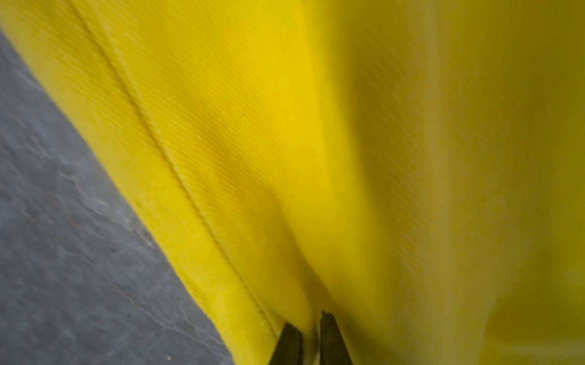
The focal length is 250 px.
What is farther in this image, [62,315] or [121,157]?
[62,315]

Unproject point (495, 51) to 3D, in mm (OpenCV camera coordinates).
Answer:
(59, -35, 70)

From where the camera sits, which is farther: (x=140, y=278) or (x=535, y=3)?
(x=140, y=278)

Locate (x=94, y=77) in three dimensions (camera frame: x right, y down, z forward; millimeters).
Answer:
(-52, -26, 70)

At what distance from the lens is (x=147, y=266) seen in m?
0.094

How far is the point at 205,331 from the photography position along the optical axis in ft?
0.350

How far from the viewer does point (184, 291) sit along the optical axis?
99 millimetres

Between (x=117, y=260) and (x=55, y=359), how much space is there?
0.054 metres

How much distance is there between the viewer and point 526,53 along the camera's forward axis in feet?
0.232

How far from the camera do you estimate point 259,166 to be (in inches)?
3.13

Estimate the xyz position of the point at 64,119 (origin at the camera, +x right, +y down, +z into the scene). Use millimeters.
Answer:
(-66, -17, 77)

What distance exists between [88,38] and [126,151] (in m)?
0.027

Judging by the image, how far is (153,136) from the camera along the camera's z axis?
0.075m

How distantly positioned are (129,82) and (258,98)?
0.112 feet

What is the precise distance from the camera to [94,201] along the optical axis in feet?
0.280

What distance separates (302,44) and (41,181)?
3.48 inches

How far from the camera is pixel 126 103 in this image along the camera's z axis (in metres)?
0.072

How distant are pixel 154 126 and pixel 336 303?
0.080 metres

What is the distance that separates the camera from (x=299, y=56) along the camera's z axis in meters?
0.070

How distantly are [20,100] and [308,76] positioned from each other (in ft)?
0.264
